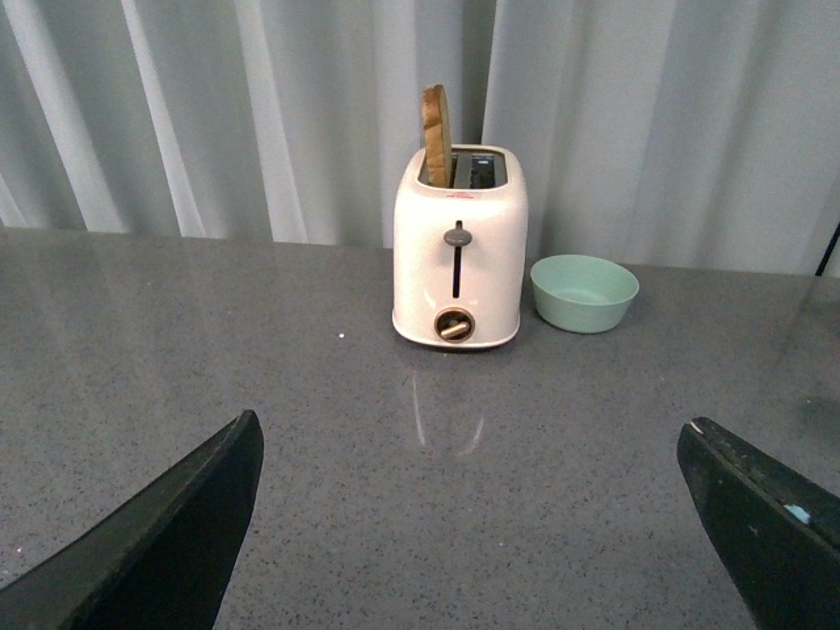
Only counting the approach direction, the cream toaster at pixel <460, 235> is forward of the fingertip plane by 0.348 m.
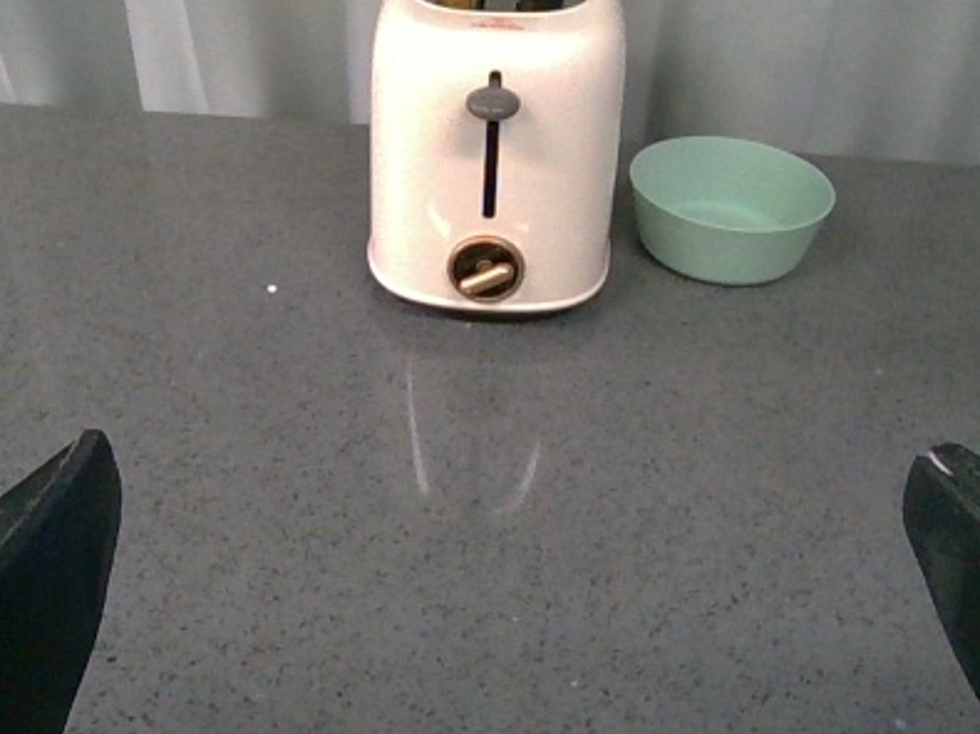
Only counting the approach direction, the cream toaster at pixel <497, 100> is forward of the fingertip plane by 0.348 m.
